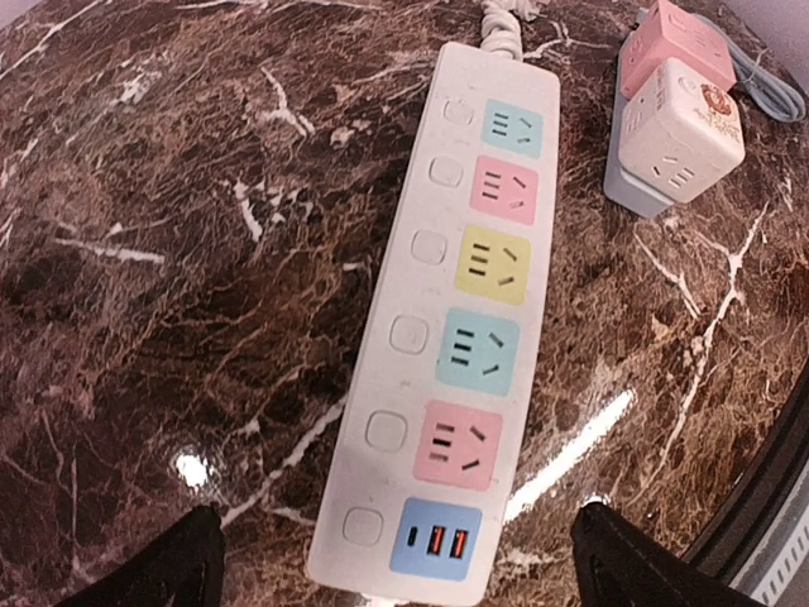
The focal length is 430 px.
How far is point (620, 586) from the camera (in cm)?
7.4
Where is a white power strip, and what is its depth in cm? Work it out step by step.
Position in the image: (439, 395)
Edges: (370, 308), (537, 350)
Apparent size = sqrt((537 - 370)**2 + (350 - 308)**2) = 172 px
Actual size ~ 7.7 cm
Distance = focal length * actual size / apparent size = 430 * 7.7 / 172 = 19.2 cm
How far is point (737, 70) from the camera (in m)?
0.29
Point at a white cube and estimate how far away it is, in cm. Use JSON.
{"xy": [680, 144], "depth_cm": 18.1}
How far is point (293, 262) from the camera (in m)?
0.22
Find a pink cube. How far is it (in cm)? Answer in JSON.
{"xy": [670, 32], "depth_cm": 18.8}
